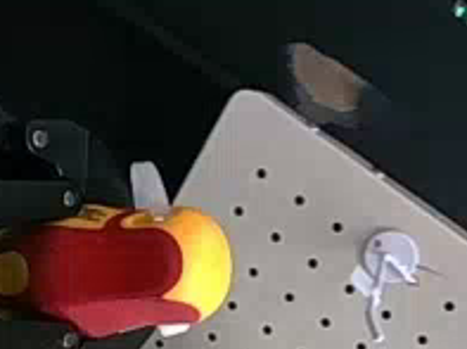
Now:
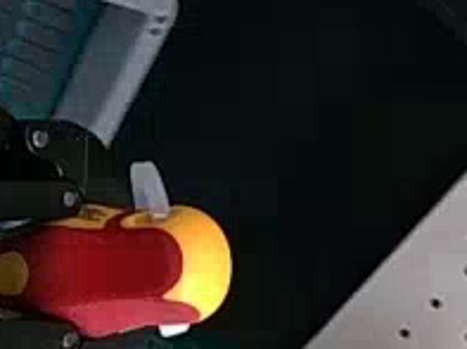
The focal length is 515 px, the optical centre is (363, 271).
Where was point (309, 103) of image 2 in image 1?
[60, 119]
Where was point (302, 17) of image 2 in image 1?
[38, 42]
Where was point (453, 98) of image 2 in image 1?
[182, 100]
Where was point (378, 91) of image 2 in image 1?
[118, 101]
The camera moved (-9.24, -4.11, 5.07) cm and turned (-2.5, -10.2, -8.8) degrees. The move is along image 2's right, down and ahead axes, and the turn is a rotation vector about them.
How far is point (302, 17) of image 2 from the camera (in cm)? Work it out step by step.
Match in image 1: (38, 42)
Lens distortion: too large to triangulate
Depth ≈ 31.9 cm
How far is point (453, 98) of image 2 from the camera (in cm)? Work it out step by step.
Match in image 1: (182, 100)
Lens distortion: small
With the camera's turn undone = (182, 100) rotated by (2.5, 10.2, 8.8) degrees = (306, 64)
Disparity in x = 306 - 453 = -147 px
Pixels from centre = 306 - 363 = -57 px
Depth = (focal length × move right - pixels from centre × move ahead) / disparity = (515 × (-9.24) - (-57) × 5.07) / (-147) = (-4758.6 - (-288.99)) / (-147) = -4469.61 / (-147) = 30.4 cm
